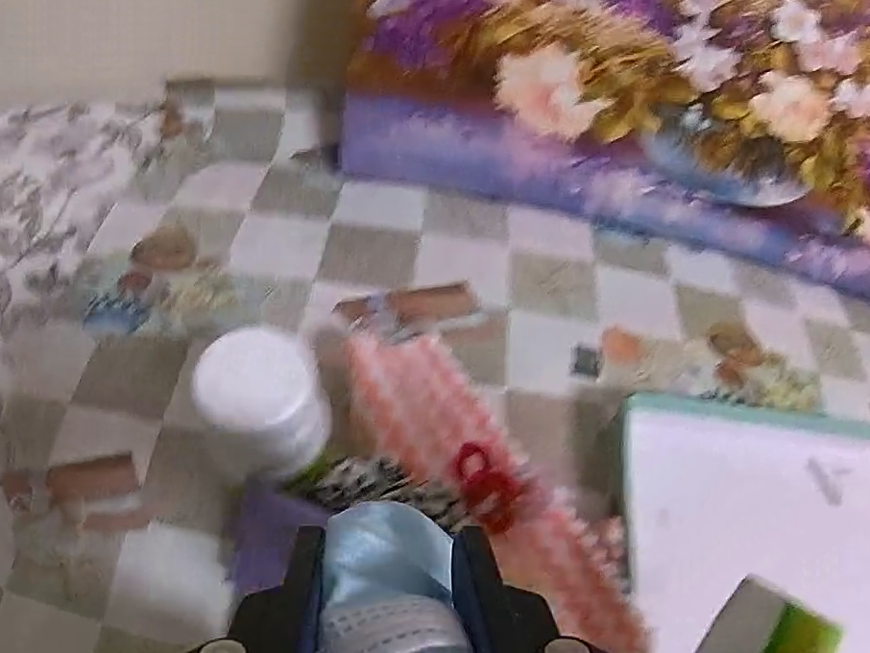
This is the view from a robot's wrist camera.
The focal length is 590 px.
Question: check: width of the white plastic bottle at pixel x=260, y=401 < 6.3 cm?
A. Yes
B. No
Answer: A

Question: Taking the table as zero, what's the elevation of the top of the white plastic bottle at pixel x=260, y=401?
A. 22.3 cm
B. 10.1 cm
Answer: B

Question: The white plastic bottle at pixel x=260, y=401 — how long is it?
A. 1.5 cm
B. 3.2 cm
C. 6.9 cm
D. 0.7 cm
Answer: C

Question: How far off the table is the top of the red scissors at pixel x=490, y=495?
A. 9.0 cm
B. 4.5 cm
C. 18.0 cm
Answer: B

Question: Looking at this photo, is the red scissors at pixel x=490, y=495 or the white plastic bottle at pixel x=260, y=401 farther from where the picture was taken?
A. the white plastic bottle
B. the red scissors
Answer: B

